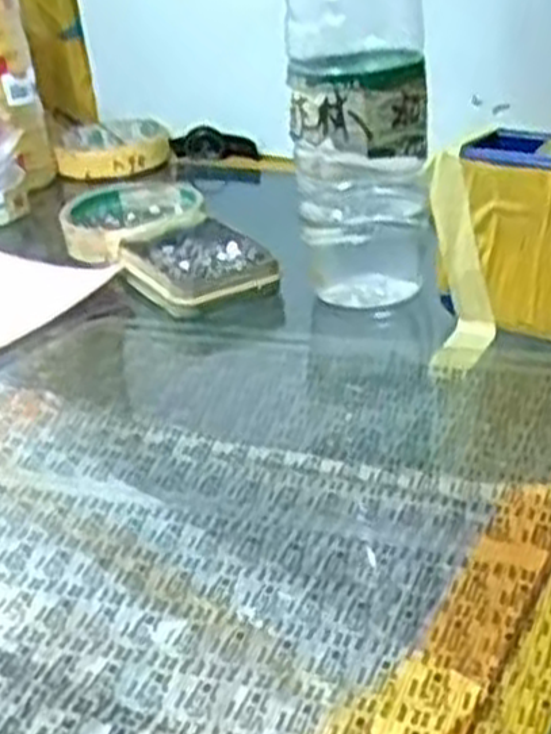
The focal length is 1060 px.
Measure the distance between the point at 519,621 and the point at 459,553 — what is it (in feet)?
0.12

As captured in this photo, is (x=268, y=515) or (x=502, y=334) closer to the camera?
(x=268, y=515)

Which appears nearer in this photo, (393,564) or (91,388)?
(393,564)

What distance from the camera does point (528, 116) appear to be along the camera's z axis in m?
0.71

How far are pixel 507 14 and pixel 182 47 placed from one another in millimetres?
301

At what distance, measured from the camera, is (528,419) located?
0.41 meters

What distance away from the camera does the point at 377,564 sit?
0.33 m

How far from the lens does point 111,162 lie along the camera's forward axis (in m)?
0.80

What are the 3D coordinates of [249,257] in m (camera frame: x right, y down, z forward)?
(-0.014, -0.059, 0.590)

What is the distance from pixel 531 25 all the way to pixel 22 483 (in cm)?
45.7

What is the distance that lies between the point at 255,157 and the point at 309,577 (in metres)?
0.54

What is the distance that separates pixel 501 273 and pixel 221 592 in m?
0.23

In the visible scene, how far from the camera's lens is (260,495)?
1.229ft

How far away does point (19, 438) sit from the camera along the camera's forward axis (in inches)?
17.06

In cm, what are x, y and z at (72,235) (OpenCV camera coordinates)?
(-11.8, -7.6, 63.9)

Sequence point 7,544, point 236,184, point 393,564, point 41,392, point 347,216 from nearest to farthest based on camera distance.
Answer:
point 393,564, point 7,544, point 41,392, point 347,216, point 236,184

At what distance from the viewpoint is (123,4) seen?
35.54 inches

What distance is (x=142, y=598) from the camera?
0.33 metres

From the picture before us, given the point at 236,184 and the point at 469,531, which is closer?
the point at 469,531

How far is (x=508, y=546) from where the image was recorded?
33.2 cm

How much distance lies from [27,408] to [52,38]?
0.50m

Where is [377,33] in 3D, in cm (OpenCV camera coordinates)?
(5.1, -16.5, 53.8)

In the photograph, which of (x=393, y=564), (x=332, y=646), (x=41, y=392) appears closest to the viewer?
(x=332, y=646)
